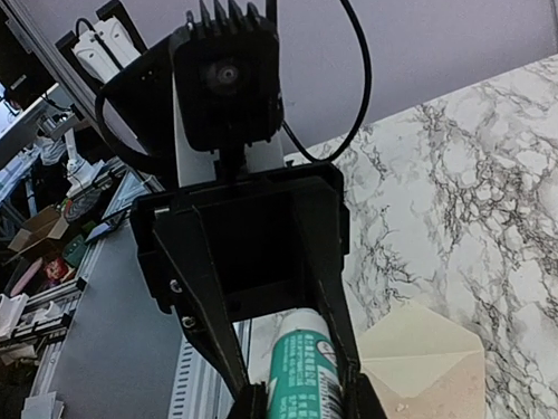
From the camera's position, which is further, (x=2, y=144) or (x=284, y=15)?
(x=2, y=144)

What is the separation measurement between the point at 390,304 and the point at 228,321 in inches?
14.35

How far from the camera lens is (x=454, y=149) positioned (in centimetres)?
57.6

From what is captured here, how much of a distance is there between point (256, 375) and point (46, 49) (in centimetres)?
76.6

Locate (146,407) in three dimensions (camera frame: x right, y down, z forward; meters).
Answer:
(-0.201, 0.298, 0.508)

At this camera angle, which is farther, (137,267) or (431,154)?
(137,267)

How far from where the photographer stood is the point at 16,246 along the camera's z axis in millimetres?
2644

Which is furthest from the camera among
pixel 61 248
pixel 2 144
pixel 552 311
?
pixel 61 248

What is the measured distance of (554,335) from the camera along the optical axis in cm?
31.1

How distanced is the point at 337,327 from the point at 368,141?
623 millimetres

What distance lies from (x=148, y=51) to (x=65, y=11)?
0.654 metres

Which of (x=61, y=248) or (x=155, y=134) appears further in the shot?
(x=61, y=248)

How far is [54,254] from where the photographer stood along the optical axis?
249.4 centimetres

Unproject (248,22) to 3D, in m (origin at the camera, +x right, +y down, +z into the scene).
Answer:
(-0.010, -0.059, 0.112)

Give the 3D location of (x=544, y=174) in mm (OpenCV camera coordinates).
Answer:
(369, -48, 448)

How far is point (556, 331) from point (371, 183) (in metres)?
0.375

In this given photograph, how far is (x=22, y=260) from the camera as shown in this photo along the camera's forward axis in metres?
2.777

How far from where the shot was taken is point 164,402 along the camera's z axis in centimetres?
50.1

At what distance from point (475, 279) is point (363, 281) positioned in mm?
148

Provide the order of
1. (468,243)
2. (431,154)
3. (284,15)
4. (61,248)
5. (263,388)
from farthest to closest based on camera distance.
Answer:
1. (61,248)
2. (284,15)
3. (431,154)
4. (468,243)
5. (263,388)

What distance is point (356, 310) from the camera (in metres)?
0.467

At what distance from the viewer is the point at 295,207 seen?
0.520 feet

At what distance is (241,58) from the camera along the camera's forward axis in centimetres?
11.8
